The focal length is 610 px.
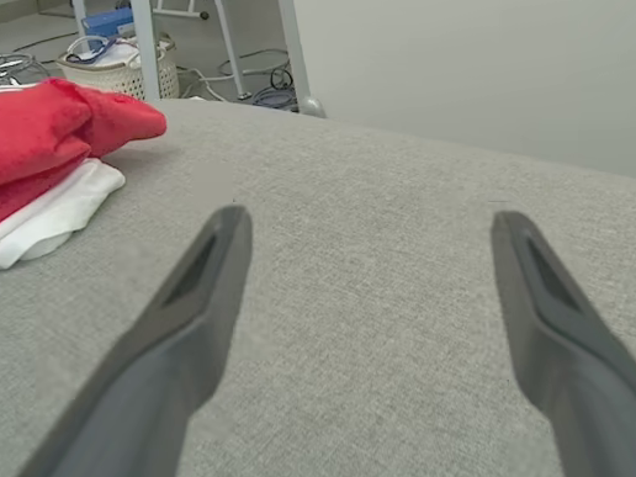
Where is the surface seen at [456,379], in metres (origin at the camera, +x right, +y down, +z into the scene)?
(0.049, 0.049, 0.215)

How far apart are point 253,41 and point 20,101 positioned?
1724 millimetres

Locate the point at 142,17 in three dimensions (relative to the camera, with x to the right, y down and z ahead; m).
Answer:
(-0.352, -0.441, 1.179)

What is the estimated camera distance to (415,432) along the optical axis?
7.91 inches

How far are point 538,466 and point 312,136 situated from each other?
0.29 metres

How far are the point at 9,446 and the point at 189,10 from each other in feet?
7.68

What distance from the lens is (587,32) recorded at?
502mm

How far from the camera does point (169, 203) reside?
0.36m

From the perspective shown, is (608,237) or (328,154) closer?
(608,237)

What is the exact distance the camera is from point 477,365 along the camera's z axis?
8.59 inches

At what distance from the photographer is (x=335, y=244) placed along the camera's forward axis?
0.29 metres

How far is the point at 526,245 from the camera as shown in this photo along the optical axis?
94 mm

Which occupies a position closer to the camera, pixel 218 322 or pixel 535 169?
pixel 218 322

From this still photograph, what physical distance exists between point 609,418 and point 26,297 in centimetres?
29.3

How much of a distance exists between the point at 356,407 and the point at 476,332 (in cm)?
5.5

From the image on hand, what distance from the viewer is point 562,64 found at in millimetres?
534

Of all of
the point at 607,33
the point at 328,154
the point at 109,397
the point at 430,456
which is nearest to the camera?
the point at 109,397

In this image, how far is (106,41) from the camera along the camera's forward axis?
1589mm

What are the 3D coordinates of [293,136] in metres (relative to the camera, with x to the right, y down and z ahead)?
(-0.017, -0.073, 0.426)

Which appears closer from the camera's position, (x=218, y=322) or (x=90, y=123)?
(x=218, y=322)

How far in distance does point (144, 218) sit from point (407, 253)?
0.15 metres

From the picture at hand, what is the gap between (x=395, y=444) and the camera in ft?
0.65

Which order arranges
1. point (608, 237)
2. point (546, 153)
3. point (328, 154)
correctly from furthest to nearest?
1. point (546, 153)
2. point (328, 154)
3. point (608, 237)
